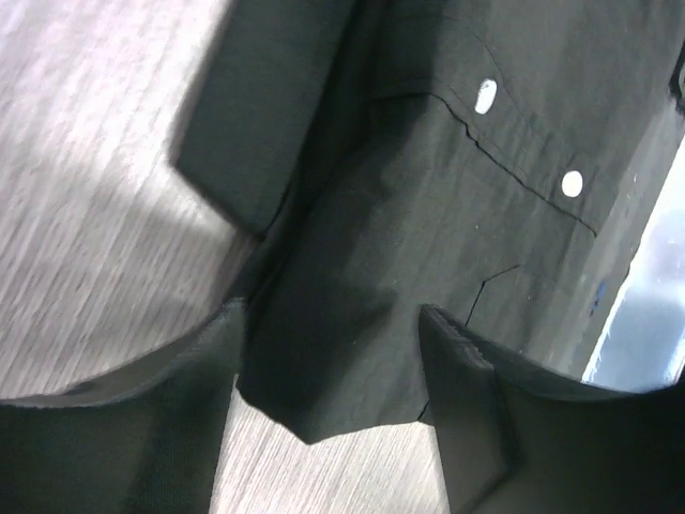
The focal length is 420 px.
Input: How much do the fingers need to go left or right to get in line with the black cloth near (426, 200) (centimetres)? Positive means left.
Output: -3.5
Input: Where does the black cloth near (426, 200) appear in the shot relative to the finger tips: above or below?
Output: Above
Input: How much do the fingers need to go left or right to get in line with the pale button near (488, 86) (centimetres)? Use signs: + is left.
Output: -6.1
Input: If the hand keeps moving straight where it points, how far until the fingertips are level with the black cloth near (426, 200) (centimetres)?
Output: 3.6
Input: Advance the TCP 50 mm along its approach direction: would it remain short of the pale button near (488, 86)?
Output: Yes
